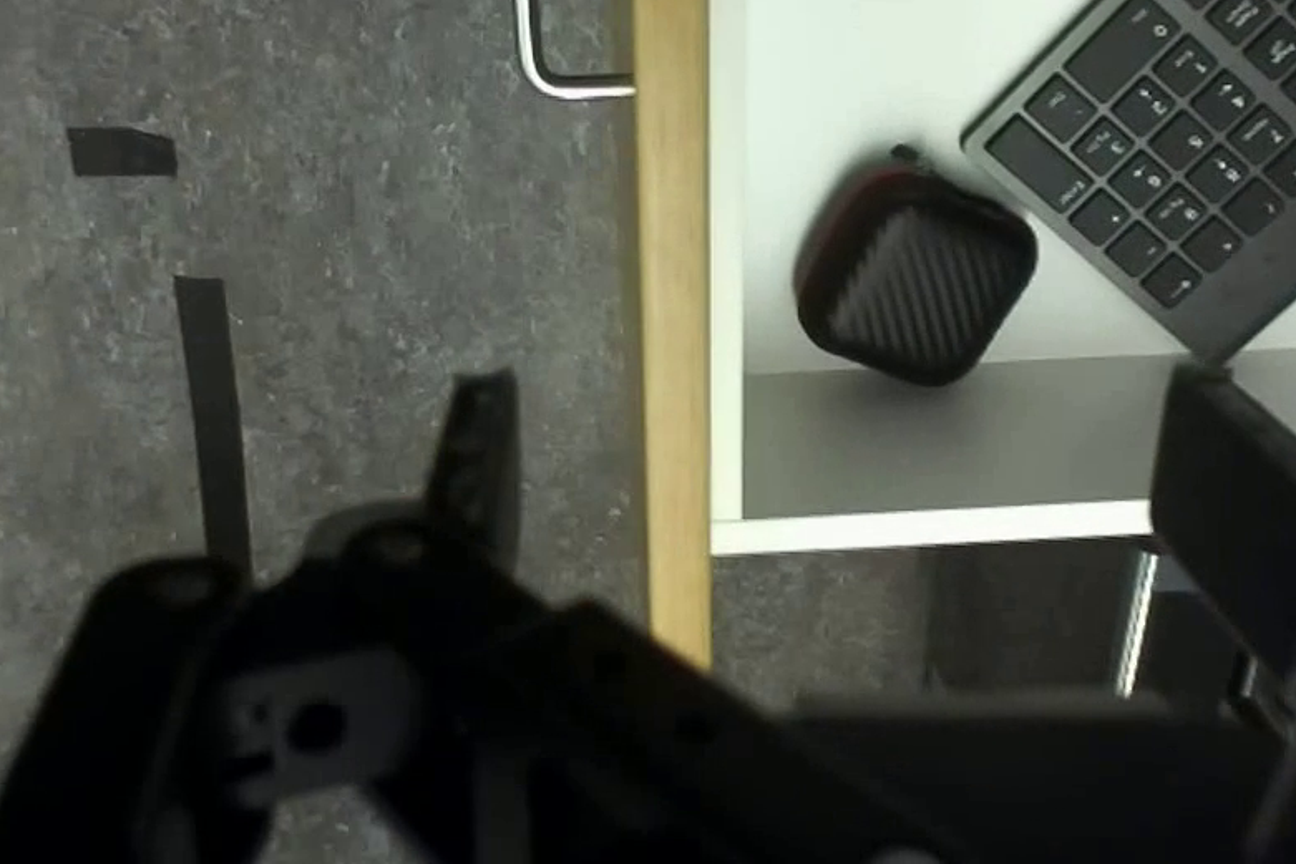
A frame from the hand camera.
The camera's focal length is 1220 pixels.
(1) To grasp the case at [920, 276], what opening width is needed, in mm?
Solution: 74 millimetres.
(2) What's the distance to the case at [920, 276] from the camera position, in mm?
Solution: 413 millimetres.
